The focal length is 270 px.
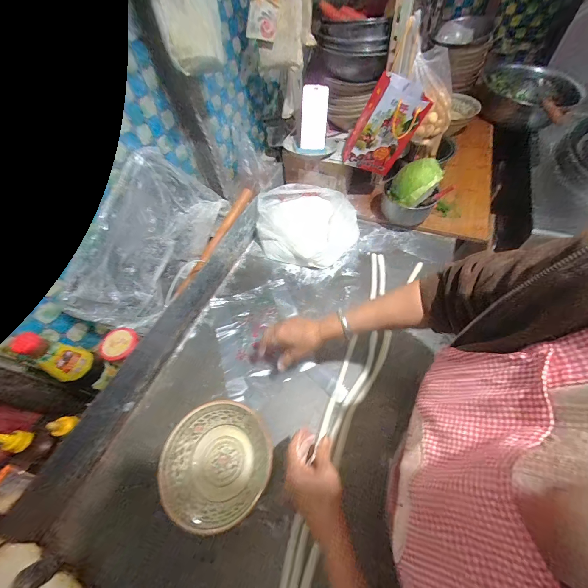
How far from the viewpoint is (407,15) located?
609 millimetres

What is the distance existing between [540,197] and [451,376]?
1621mm

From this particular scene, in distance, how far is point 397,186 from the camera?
2.527ft

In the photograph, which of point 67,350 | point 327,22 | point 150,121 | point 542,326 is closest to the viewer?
point 542,326

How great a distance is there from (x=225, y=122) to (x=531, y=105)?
1.163m

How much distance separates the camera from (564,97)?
41.23 inches

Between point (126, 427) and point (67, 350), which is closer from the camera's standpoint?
point (67, 350)

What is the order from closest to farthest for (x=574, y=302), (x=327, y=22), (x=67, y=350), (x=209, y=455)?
(x=574, y=302) → (x=67, y=350) → (x=209, y=455) → (x=327, y=22)

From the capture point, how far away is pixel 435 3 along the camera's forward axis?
125.8cm

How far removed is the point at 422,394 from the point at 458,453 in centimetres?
7.8

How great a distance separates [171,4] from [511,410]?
74.7 cm

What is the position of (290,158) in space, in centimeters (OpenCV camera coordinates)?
(-1.3, -43.1, 84.8)

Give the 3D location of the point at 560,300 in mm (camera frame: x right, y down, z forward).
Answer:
(195, 5, 198)

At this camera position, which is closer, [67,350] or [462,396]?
[462,396]

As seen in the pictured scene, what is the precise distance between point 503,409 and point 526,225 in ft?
4.366

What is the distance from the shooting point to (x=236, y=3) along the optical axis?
0.726 metres

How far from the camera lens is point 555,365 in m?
0.200

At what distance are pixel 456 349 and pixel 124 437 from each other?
2.123ft

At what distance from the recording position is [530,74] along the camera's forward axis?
3.914ft

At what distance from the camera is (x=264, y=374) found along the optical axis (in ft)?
2.046

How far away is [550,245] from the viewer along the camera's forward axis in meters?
0.289

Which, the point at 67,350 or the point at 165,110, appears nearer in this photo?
the point at 67,350

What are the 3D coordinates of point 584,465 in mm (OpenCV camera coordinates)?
(182, 107, 170)
